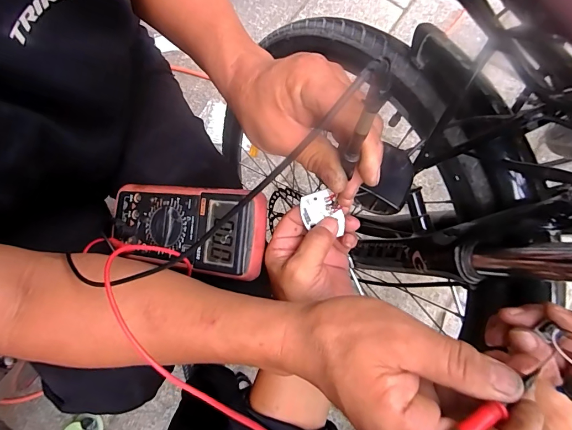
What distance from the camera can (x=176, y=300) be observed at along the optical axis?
28.2 cm

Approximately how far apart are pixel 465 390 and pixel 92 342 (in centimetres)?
25.6

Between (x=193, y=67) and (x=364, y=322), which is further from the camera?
(x=193, y=67)

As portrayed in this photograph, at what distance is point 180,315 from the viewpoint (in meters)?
0.273

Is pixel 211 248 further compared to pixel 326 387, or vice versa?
pixel 211 248

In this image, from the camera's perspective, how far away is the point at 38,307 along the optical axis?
0.876ft

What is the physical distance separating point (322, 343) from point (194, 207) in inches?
7.69

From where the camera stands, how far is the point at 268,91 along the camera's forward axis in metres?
0.270

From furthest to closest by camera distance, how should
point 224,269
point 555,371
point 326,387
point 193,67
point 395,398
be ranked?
point 193,67 → point 224,269 → point 555,371 → point 326,387 → point 395,398

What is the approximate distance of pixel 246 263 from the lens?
34.4 cm

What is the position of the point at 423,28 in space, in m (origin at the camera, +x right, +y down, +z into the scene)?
(0.135, -0.188, 0.367)

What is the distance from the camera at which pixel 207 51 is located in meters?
0.316

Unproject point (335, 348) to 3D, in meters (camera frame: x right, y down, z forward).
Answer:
(0.029, 0.083, 0.235)

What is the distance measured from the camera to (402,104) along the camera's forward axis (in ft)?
1.303

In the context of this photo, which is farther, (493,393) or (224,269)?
(224,269)

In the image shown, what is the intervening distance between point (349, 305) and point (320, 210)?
0.367 feet

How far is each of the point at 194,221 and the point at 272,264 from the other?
0.096 metres

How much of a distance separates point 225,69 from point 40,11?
138mm

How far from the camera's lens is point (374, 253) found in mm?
414

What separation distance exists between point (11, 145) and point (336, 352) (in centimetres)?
26.3

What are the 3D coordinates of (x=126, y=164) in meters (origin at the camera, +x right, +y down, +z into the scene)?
(-0.201, -0.064, 0.433)

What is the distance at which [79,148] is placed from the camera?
0.306 meters

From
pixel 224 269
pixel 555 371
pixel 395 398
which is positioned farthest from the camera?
pixel 224 269
